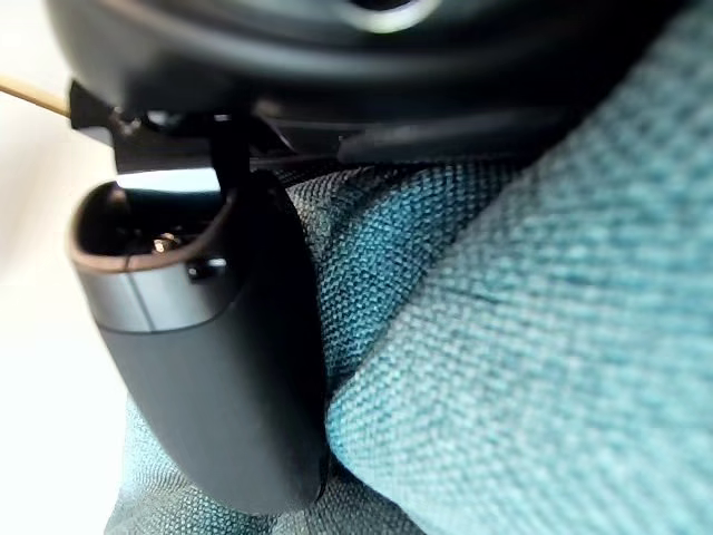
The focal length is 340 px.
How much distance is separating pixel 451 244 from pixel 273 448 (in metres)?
0.053

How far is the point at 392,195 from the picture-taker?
6.2cm

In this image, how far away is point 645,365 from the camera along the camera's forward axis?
3.6 centimetres

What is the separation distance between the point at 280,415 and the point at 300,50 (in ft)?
0.201

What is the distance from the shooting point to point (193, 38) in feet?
0.135

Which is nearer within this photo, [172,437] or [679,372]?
[679,372]

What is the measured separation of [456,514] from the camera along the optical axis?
50 millimetres

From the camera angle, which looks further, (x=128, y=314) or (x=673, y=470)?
(x=128, y=314)

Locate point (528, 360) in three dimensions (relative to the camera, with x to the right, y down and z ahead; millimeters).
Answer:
(21, 11, 43)

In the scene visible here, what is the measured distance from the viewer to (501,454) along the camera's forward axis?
0.044 metres

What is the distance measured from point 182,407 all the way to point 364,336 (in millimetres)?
37

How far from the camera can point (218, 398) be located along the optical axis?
62 mm

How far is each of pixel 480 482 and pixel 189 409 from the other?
5.1 cm

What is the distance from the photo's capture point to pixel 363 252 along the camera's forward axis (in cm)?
6.2

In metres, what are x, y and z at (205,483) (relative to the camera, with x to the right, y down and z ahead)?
(-0.033, 0.043, 0.070)

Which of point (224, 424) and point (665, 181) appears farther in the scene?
point (224, 424)

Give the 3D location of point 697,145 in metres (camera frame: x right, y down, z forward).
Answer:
(0.034, -0.013, 0.034)

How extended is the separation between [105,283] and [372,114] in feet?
0.159

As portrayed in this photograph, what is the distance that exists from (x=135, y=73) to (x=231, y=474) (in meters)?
0.073

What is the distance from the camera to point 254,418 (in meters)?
0.065

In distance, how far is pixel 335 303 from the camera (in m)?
0.065
